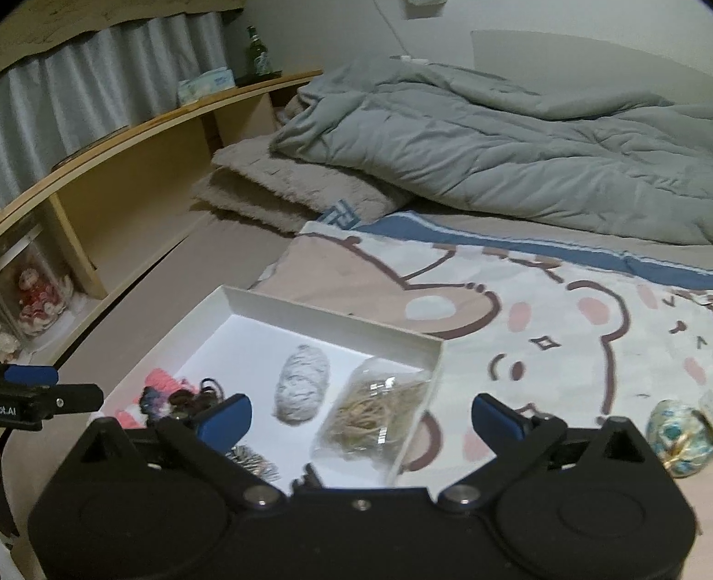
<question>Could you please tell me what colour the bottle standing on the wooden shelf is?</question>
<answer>The bottle is green.</answer>
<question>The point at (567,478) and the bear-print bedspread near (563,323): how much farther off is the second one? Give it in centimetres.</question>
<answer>Depth difference is 30.7 cm.</answer>
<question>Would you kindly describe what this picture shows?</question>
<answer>A black gripper with blue pads is held over a bed with a cartoon-animal cover, where an open box holds yarn and other small items, with a rumpled quilt and a wooden shelf behind.</answer>
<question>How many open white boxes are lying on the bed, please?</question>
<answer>Just one.</answer>
